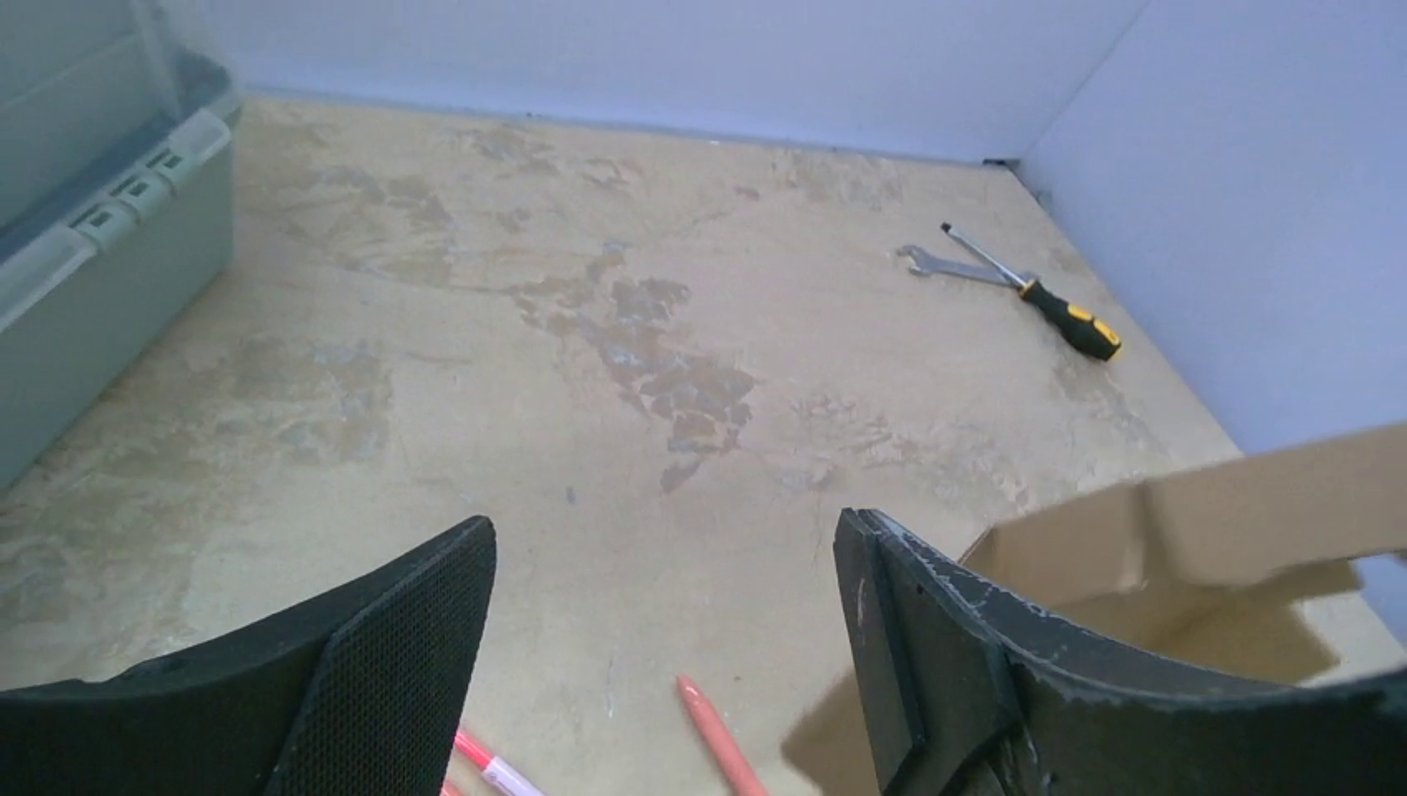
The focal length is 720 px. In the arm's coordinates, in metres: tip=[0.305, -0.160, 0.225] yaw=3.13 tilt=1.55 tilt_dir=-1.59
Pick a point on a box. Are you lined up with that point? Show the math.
Box: at (120, 98)
Spot straight below the gripper: (522, 768)
Offset right in the image ~ -0.201 m
Offset up in the image ~ 0.178 m
Image right, in the arm's axes = (cos(yaw), sin(yaw)) = (cos(3.13), sin(3.13)) = (-1.000, 0.012)
Image up, in the arm's axes = (-sin(yaw), cos(yaw)) = (-0.012, -1.000)
Move = offset right * image right + offset up * image up = -0.201 * (-1.000, 0.012) + 0.178 * (-0.012, -1.000) = (0.199, -0.180) m
New position = tip + move = (0.305, -0.160) + (0.199, -0.180) = (0.504, -0.340) m
Distance to move = sqrt(0.199**2 + (-0.180)**2) = 0.268 m
Lined up (within 0.02 m)? 0.268 >= 0.02, so no
